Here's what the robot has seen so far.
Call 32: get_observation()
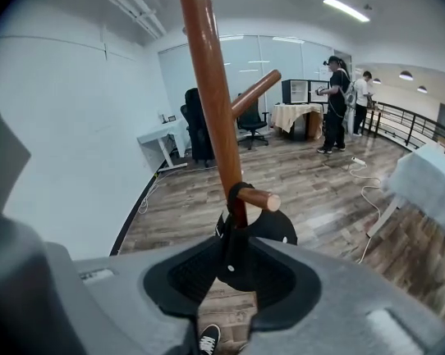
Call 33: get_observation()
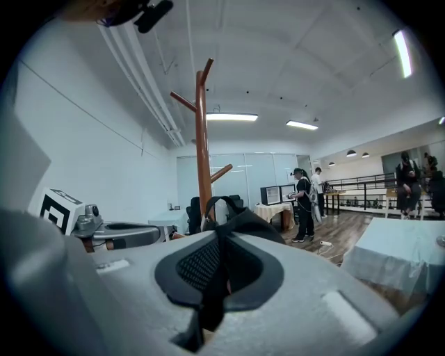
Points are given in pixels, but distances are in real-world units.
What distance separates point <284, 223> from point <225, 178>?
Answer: Approximately 2.04 meters.
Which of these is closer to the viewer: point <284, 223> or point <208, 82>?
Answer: Point <208, 82>.
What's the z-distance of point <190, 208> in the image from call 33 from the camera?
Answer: I'd say 1.76 meters.
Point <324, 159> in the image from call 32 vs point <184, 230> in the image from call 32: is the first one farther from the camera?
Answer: yes
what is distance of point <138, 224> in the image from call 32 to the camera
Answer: I'd say 1.28 meters.
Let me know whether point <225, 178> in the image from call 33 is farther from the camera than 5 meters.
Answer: no
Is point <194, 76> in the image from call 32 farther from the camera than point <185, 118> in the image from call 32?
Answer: yes
